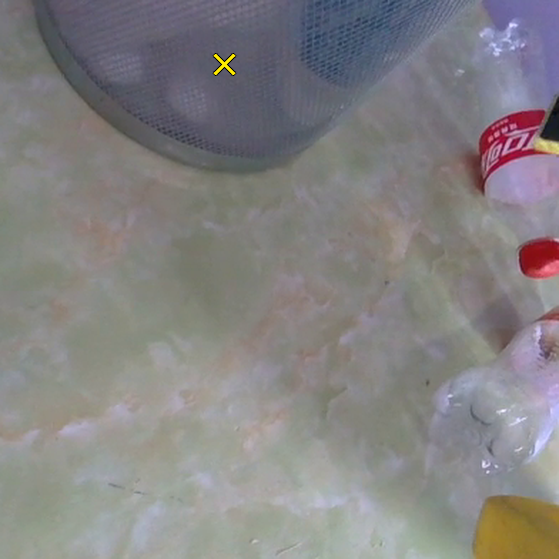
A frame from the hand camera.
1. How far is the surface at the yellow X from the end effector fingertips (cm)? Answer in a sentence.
The surface at the yellow X is 24.5 cm away.
